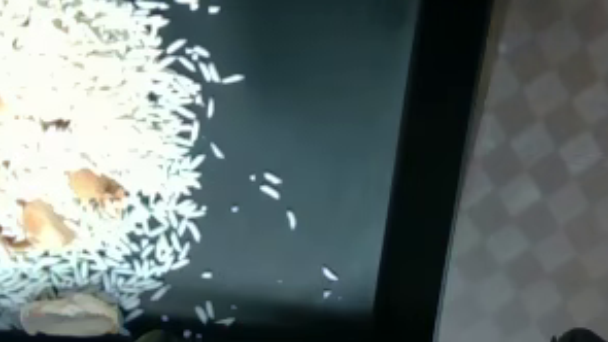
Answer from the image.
Measured in 3D, the distance from pixel (553, 116) to pixel (497, 301) is 6.7 cm.
Depth comparison of pixel (553, 116) and pixel (473, 60): the farther is pixel (553, 116).
The distance from the camera to pixel (600, 204) comes out to 22.4 cm.
Looking through the camera, pixel (128, 95) is about 20.3 cm away.
The segment joining pixel (128, 95) and pixel (473, 60) has a length of 10.1 cm.
